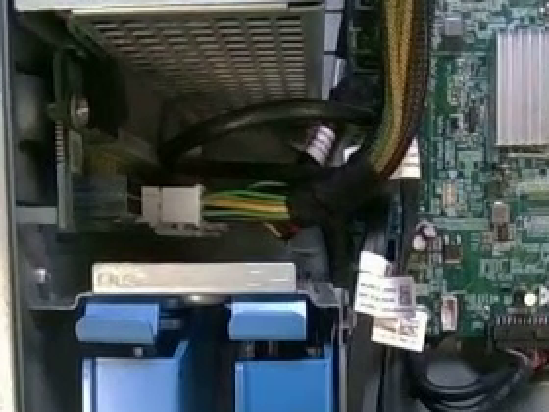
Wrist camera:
**Question:** What is the distance between the camera and the disk at x=287, y=407? A rough figure will do. Use a full sentence.
**Answer:** The disk at x=287, y=407 is at a depth of 166 millimeters.

**Question:** Estimate depth: the point at x=191, y=46. A rough figure will do. Use a full sentence.
**Answer:** Along the camera's viewing axis, the point at x=191, y=46 is 187 millimeters out.

**Question:** which one is more distant the point at x=240, y=124 or the point at x=546, y=57
Use a full sentence.
**Answer:** Given the point at x=240, y=124 and the point at x=546, y=57, the farther one from the lens is the point at x=546, y=57.

**Question:** In the actual world, the disk at x=287, y=407 is how far from the point at x=312, y=91? A rough figure will do. Use a full sentence.
**Answer:** The estimated distance from the point at x=312, y=91 to the disk at x=287, y=407 is 109 millimeters.

**Question:** Find out if the point at x=312, y=91 is farther than 520 millimeters from the camera
**Answer:** No

**Question:** What's the z-distance of the point at x=106, y=265 from the camera? A rough figure will do. Use a full sentence.
**Answer:** From the viewpoint of this photo, the point at x=106, y=265 is 170 millimeters away.

